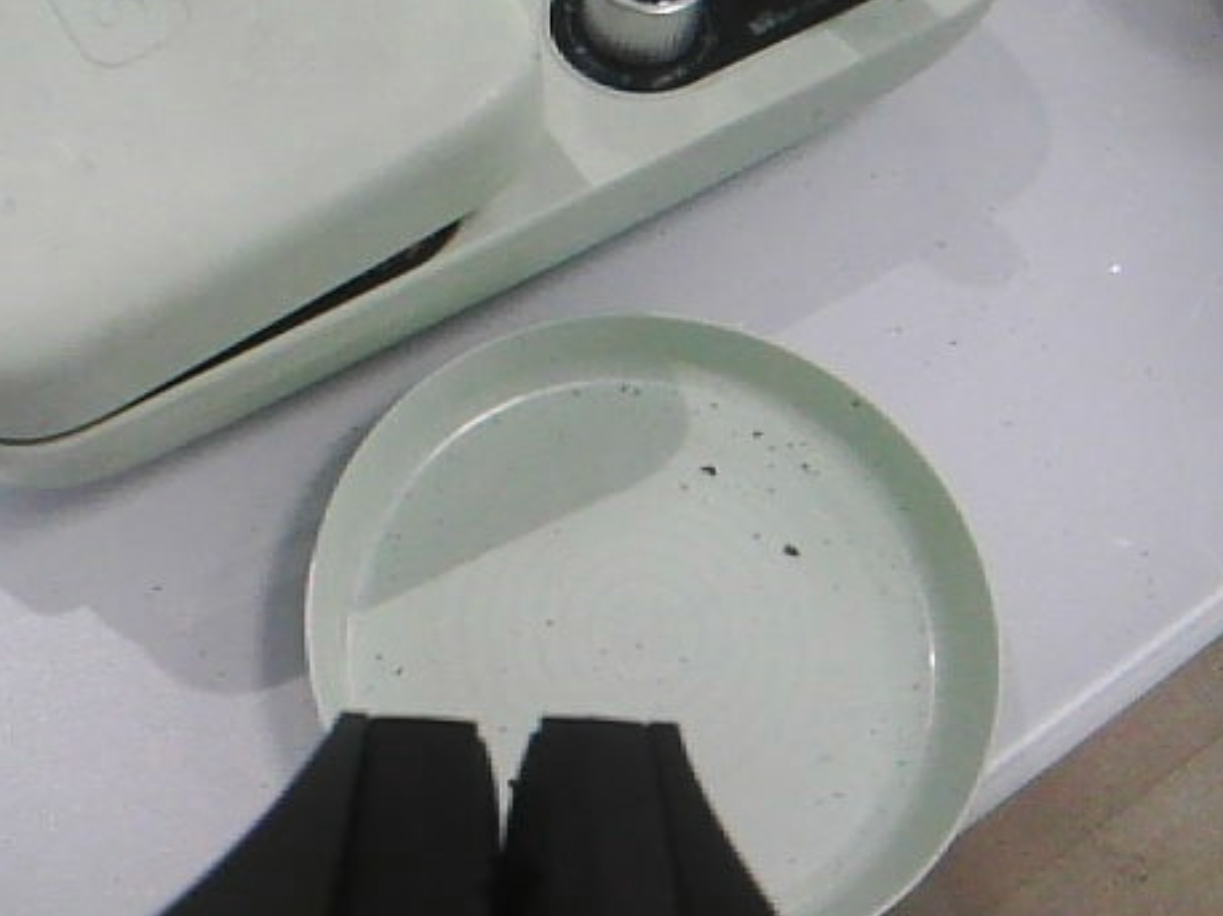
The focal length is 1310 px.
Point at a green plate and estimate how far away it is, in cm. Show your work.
Pixel: (647, 519)
Opposite edges: (365, 442), (986, 740)
Size in the image = √((986 − 365)² + (740 − 442)²) = 689 px
True size ≈ 18.4 cm
Distance = focal length × true size ÷ size in the image = 1310 × 18.4 ÷ 689 = 35.0 cm
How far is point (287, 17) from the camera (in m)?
0.307
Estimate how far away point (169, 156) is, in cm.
29.7
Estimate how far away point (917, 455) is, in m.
0.376
